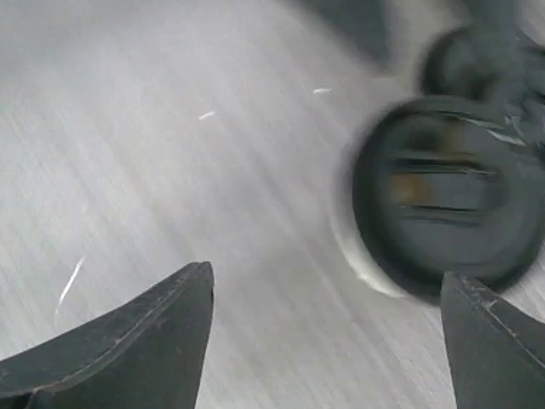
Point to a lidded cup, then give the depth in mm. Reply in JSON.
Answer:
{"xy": [446, 196], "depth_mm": 210}

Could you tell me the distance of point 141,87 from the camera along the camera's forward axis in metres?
0.354

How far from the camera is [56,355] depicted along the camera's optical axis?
8.9 centimetres

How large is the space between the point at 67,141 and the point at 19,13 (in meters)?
0.091

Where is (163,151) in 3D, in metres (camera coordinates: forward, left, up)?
(0.344, 0.064, 0.032)

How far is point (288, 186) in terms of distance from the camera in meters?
0.337

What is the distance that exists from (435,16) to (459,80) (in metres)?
0.075

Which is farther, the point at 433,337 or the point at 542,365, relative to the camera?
the point at 433,337

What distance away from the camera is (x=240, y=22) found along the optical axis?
1.191ft

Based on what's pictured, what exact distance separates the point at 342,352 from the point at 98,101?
21.0 centimetres

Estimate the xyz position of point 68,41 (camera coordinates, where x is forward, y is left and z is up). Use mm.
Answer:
(361, 125, 100)

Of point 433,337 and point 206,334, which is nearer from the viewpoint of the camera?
point 206,334

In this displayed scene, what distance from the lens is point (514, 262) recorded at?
0.667ft

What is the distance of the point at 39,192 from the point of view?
33.9 cm

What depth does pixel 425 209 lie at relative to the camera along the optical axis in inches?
8.22

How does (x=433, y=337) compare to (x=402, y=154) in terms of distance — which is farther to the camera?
(x=433, y=337)

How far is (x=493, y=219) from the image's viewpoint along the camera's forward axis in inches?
8.12

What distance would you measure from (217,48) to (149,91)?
0.050m
